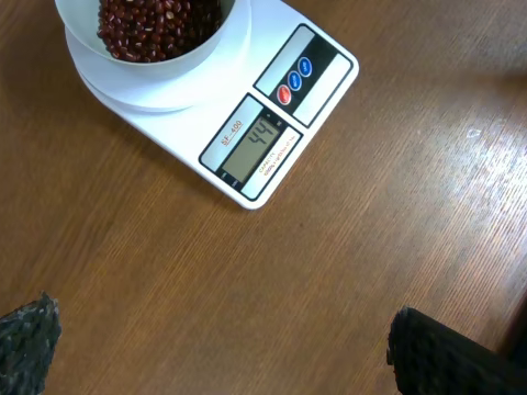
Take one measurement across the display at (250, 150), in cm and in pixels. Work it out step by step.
Actual size ≈ 5.2 cm
Endpoints: (231, 176), (270, 123)
Size in pixels = √((270 - 231)² + (176 - 123)²) = 66 px
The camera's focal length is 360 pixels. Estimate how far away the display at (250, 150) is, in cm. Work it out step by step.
Distance from the camera = focal length · actual size / size in pixels = 360 · 5.2 / 66 = 28.4 cm
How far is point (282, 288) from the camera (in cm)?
28.7
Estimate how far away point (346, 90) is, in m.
0.29
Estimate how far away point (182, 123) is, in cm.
27.7
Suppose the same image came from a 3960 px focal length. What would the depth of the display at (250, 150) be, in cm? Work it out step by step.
Distance from the camera = focal length · actual size / size in pixels = 3960 · 5.2 / 66 = 312.0 cm
